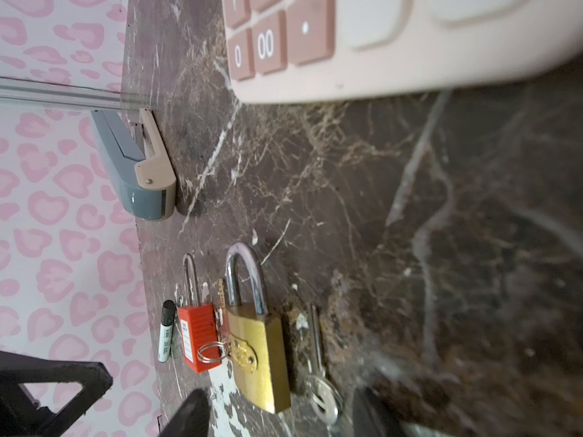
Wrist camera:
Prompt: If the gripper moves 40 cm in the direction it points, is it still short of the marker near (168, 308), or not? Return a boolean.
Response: False

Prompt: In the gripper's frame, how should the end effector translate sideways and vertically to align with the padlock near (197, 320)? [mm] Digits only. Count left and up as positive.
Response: [+61, -64]

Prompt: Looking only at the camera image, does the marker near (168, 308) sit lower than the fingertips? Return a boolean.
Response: False

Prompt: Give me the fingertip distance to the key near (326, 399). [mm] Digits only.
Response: 29

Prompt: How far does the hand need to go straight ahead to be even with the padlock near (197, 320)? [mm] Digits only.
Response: 112

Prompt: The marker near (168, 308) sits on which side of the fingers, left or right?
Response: left

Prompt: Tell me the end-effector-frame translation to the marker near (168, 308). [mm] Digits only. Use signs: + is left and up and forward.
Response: [+135, -143, +225]

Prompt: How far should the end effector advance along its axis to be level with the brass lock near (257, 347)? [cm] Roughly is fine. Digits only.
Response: 3

